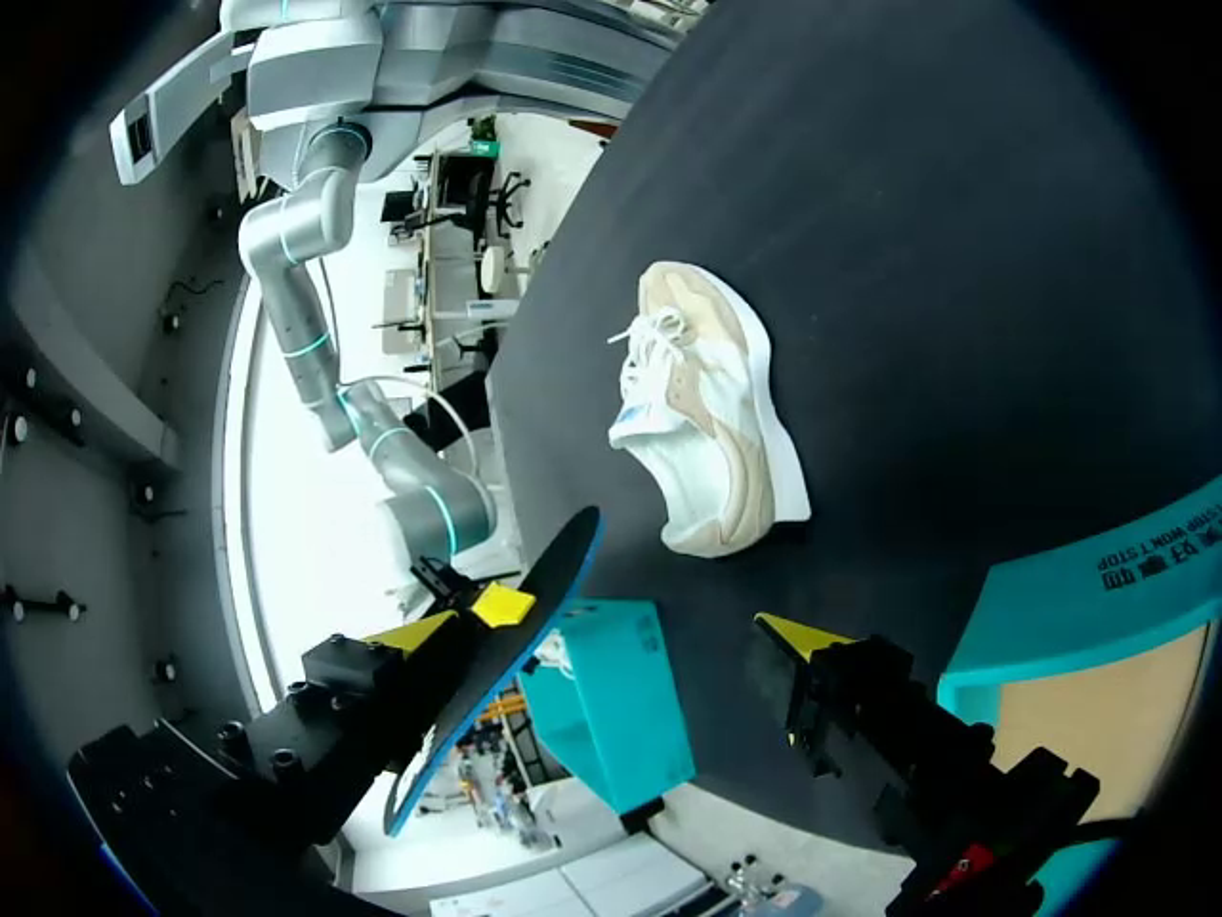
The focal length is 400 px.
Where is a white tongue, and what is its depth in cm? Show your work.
Location: (646, 419)
Opposite edges: (610, 428), (674, 410)
Size in the image = √((674 - 610)² + (428 - 410)²) = 66 px
Actual size ≈ 5.1 cm
Depth = focal length × actual size / size in the image = 400 × 5.1 / 66 = 30.9 cm
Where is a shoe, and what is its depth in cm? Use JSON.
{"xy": [697, 421], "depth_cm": 28.2}
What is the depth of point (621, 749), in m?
0.441
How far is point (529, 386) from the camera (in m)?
0.852
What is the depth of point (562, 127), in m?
2.226
